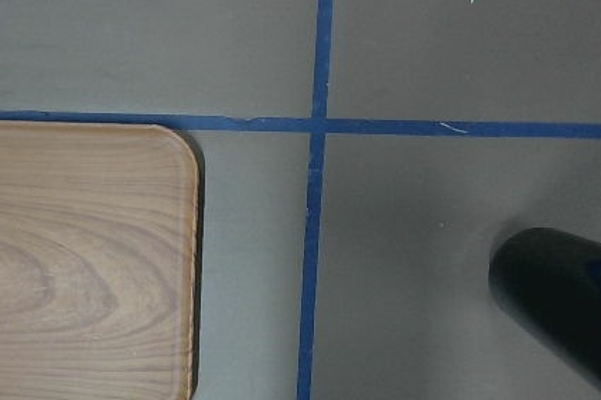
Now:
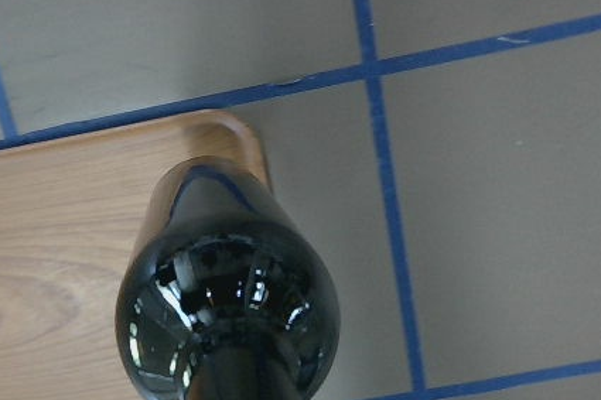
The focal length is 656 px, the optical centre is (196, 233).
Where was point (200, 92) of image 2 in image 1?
[156, 110]
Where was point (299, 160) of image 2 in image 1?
[234, 194]
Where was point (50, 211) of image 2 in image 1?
out of view
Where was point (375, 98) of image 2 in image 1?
[316, 152]
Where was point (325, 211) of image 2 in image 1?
[249, 248]
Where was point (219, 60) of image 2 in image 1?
[180, 84]
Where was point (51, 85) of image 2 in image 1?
[23, 72]
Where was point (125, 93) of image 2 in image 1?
[88, 95]
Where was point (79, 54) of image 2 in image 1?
[56, 50]
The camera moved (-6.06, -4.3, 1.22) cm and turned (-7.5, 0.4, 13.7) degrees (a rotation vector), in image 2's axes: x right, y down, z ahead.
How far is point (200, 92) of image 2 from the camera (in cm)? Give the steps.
Match in image 1: (156, 110)
Lens distortion: small
Without the rotation = (156, 110) rotated by (7.5, -0.4, -13.7) degrees = (111, 33)
Disparity in x = 111 - 200 = -89 px
Pixels from centre = 111 - 196 = -85 px
Depth = (focal length × move right - pixels from centre × move ahead) / disparity = (656 × (-6.06) - (-85) × 1.22) / (-89) = (-3975.36 - (-103.7)) / (-89) = -3871.66 / (-89) = 43.5 cm
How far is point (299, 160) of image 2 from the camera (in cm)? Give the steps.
Match in image 1: (234, 194)
Lens distortion: small
Without the rotation = (234, 194) rotated by (7.5, -0.4, -13.7) degrees = (209, 100)
Disparity in x = 209 - 299 = -90 px
Pixels from centre = 209 - 196 = 13 px
Depth = (focal length × move right - pixels from centre × move ahead) / disparity = (656 × (-6.06) - 13 × 1.22) / (-90) = (-3975.36 - 15.86) / (-90) = -3991.22 / (-90) = 44.3 cm
